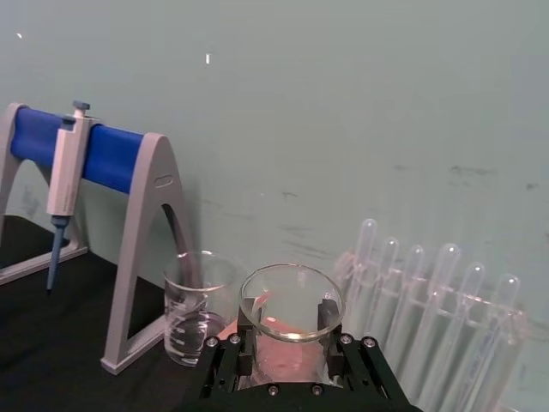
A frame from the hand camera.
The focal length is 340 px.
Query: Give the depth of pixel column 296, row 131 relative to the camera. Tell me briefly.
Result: About 38.0 cm.
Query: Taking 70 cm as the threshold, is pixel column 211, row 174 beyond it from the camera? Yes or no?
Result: no
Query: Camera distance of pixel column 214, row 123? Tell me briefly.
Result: Depth: 43.3 cm.
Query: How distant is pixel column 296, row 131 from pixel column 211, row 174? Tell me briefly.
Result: Close to 14.1 cm.
